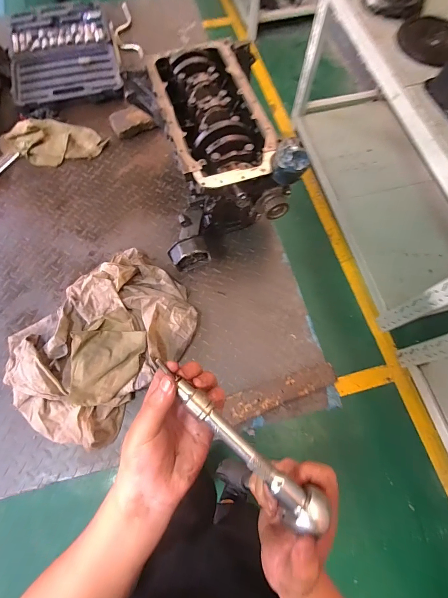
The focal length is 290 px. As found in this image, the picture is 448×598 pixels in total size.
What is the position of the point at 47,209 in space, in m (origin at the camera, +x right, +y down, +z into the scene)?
(-0.548, -0.277, 0.908)

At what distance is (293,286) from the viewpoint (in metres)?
0.824

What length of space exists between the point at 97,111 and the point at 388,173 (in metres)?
1.484

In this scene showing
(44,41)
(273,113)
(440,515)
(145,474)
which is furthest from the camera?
(273,113)

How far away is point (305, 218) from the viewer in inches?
66.28

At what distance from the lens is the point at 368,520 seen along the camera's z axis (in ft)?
4.016

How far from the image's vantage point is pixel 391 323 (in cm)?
136.3

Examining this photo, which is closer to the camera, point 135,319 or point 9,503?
point 135,319

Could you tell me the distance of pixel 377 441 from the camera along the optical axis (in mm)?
1313

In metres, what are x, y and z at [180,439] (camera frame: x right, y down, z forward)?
(-0.042, 0.136, 0.283)

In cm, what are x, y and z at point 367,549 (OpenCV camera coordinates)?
(57.8, 100.8, 117.9)

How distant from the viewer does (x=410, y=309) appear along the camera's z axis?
48.33 inches

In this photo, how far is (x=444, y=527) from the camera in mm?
1200

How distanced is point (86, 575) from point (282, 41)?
269.1cm

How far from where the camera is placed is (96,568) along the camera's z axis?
0.267 metres

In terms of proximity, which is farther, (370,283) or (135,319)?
(370,283)

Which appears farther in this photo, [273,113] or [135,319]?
[273,113]

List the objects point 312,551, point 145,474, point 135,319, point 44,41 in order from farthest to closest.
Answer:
point 44,41
point 135,319
point 145,474
point 312,551

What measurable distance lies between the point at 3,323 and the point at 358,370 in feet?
4.783

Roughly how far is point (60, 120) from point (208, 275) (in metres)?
0.763

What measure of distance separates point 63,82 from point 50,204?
478mm

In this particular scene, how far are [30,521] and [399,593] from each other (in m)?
1.530

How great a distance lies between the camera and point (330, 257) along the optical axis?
1634 mm
